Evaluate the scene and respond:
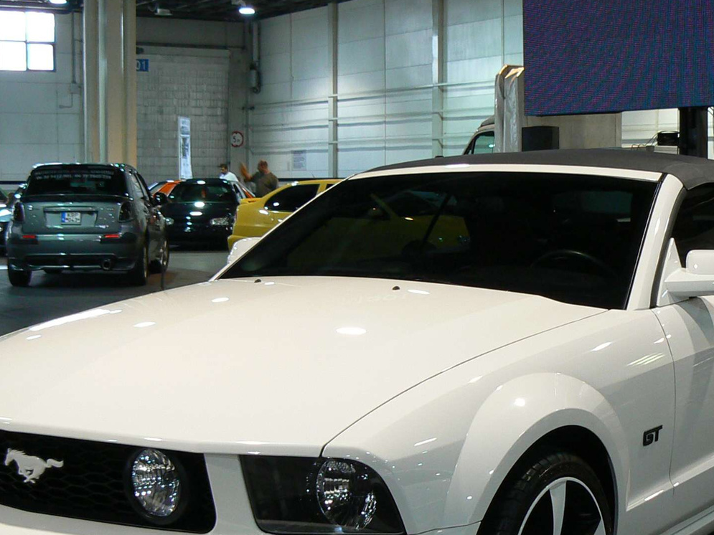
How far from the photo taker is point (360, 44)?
36321 mm

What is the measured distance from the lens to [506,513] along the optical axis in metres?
2.47

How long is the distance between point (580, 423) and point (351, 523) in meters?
0.67

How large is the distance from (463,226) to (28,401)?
62.3 inches

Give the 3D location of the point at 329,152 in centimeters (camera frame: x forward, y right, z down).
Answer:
(3735, -86, -355)

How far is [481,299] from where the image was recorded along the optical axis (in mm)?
3190

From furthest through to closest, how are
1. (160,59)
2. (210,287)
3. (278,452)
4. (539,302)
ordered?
(160,59)
(210,287)
(539,302)
(278,452)

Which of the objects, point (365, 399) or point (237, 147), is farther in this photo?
point (237, 147)

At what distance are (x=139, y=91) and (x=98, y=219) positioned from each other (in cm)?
2663

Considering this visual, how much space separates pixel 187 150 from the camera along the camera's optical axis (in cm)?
3974

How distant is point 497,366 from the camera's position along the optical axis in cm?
263

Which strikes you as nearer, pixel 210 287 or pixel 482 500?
pixel 482 500

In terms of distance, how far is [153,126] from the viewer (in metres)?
40.0

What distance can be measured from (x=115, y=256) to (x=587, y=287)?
11.3 m

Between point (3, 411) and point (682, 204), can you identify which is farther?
point (682, 204)

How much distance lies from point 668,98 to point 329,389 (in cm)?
1396

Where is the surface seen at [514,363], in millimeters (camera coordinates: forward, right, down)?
(2664, 353, 214)

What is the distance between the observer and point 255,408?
240 centimetres

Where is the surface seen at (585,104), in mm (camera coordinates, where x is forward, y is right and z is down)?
(16919, 3213, -2295)

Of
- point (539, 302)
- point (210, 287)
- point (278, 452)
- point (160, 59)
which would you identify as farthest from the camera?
point (160, 59)

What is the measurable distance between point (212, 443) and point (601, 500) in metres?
1.00

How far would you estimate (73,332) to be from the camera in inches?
122

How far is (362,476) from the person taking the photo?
2.29 meters
